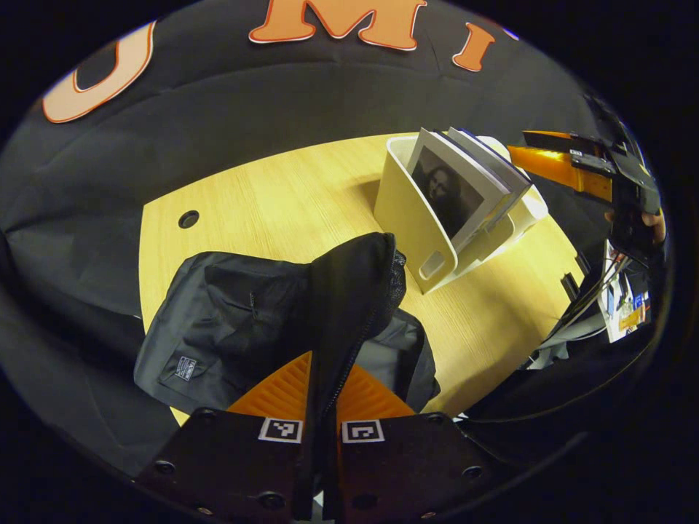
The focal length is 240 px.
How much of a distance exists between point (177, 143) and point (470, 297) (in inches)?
29.40

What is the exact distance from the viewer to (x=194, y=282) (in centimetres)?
31.3

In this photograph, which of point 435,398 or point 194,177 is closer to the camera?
point 435,398

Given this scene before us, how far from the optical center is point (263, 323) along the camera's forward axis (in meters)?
0.302

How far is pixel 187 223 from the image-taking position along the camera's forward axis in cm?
45.7

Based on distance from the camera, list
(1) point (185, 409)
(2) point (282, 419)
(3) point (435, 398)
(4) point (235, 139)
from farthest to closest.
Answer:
(4) point (235, 139)
(3) point (435, 398)
(1) point (185, 409)
(2) point (282, 419)

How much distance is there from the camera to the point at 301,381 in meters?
0.098

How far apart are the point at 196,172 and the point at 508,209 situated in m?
0.708

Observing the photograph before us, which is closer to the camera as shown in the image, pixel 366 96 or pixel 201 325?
pixel 201 325

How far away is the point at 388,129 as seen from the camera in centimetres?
62.2

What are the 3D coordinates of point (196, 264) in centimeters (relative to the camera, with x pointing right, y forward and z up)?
(-25.6, 33.3, -0.4)

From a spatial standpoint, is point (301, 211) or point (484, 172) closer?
point (484, 172)

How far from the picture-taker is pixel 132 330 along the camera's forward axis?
547 mm

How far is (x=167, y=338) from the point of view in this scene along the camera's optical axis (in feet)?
0.840

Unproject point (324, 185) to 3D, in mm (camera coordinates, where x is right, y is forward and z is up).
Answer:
(-57, 537, 212)

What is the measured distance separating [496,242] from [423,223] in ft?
0.672

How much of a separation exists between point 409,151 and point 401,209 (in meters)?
0.130

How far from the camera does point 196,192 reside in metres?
0.505

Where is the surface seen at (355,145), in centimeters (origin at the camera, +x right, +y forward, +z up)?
(2.9, 62.7, 39.7)

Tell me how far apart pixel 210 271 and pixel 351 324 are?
30.8cm

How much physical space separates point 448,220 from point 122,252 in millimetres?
933

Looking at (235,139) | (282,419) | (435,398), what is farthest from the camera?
(235,139)

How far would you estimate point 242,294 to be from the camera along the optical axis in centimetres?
32.1
